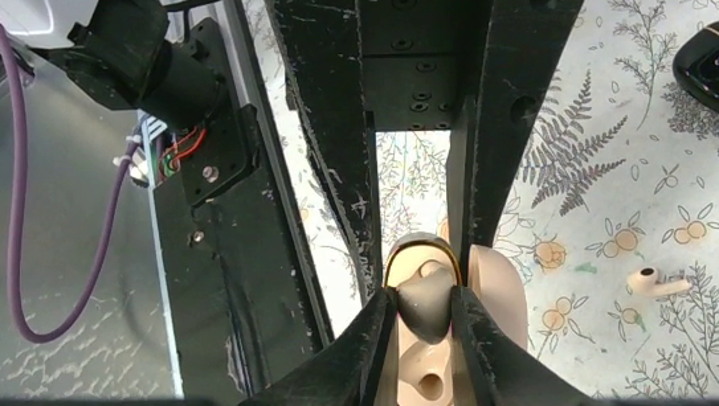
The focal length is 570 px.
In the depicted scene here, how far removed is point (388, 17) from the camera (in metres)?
0.154

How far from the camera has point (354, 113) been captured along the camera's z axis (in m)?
0.150

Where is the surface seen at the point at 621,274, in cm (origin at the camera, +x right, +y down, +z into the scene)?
(14.6, 4.0, 30.2)

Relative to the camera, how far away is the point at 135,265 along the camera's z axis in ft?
1.739

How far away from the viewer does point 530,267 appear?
0.332 meters

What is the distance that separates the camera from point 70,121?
68.4 centimetres

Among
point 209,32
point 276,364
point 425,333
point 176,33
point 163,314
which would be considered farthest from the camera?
point 176,33

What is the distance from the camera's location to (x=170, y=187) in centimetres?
53.8

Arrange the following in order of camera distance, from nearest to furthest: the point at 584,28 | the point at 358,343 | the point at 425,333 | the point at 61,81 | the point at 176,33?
the point at 358,343 → the point at 425,333 → the point at 584,28 → the point at 176,33 → the point at 61,81

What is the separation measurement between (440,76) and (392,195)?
0.231m

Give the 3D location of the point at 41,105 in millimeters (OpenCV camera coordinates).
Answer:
(-374, -116, 733)

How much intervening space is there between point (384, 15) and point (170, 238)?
0.406 m

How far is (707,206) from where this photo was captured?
289 mm

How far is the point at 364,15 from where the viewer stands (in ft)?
0.503

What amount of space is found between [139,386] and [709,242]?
42.5cm

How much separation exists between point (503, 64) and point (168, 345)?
408mm

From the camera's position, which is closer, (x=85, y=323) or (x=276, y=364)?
(x=276, y=364)

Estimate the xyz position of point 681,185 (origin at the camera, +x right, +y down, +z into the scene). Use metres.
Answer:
(0.179, -0.010, 0.300)

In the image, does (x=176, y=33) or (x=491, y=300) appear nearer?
(x=491, y=300)

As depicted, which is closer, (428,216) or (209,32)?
(428,216)

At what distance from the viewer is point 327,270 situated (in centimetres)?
41.4

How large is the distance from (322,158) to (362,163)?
11 millimetres

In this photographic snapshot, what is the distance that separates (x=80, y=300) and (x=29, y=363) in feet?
0.334
